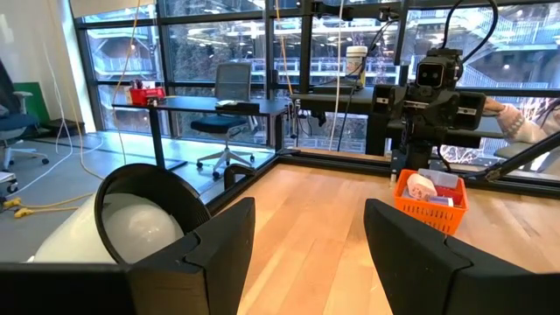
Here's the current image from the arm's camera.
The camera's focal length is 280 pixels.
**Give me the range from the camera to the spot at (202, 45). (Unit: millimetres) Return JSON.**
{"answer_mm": 3703}

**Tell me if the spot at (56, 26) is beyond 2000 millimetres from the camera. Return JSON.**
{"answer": true}

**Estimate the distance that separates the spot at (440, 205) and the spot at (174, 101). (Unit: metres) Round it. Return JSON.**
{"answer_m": 2.43}

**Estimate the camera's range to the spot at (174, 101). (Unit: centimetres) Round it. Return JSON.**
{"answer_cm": 248}

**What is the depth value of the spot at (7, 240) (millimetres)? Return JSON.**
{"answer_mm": 1870}

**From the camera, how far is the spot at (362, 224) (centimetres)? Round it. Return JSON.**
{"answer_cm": 50}

